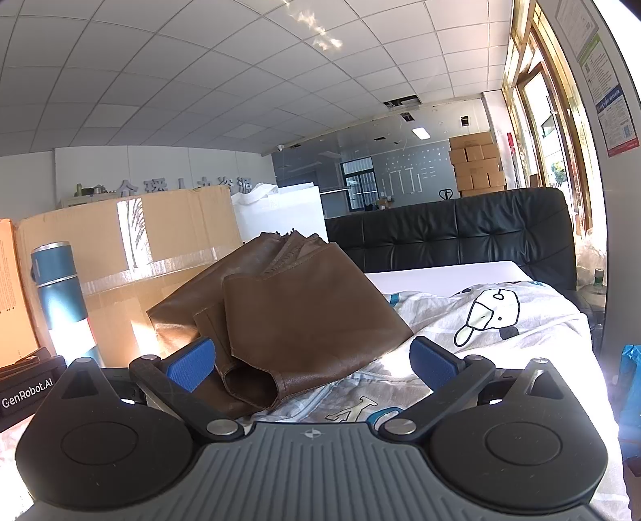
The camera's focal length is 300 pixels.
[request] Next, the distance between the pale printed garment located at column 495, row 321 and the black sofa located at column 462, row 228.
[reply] 1.30 m.
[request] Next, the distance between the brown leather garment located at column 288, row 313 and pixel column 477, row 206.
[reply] 1.41 m.
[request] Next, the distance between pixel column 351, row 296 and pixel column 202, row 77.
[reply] 3.16 m.
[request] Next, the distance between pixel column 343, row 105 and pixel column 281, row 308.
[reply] 4.56 m.
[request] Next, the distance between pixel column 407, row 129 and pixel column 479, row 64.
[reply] 2.40 m.
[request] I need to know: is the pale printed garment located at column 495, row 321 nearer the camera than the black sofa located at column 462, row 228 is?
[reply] Yes.
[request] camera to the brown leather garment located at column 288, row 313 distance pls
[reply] 0.31 m.
